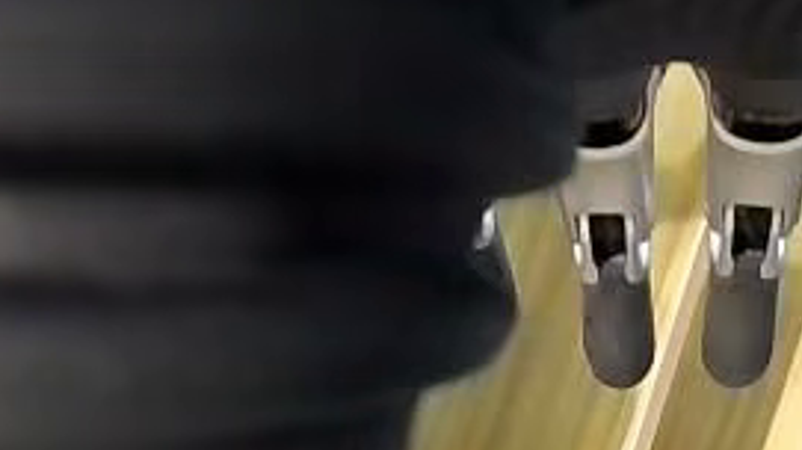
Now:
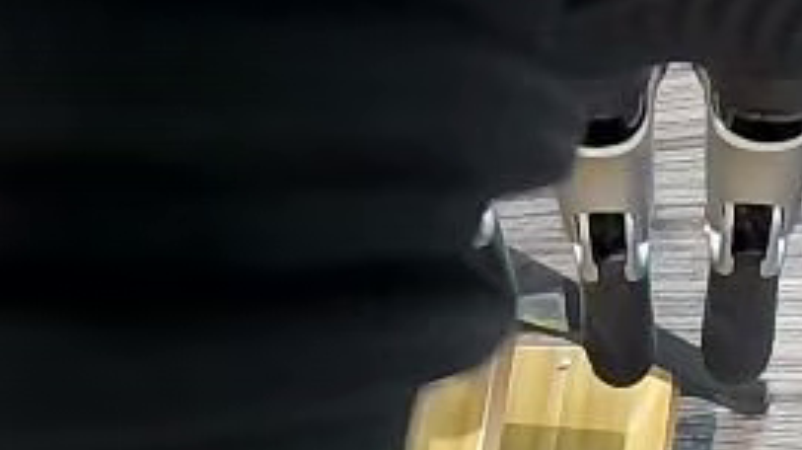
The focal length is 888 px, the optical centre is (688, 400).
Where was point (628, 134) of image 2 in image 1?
on the gripper
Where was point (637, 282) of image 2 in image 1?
on the gripper
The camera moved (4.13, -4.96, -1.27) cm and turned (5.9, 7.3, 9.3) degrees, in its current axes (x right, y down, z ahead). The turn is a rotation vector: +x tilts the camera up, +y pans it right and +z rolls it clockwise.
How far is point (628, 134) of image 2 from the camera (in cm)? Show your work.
In image 1: it moves with the camera, so can't triangulate
Estimated depth ≈ 10.9 cm
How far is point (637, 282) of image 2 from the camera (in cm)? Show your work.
In image 1: it moves with the camera, so can't triangulate
Estimated depth ≈ 14.0 cm
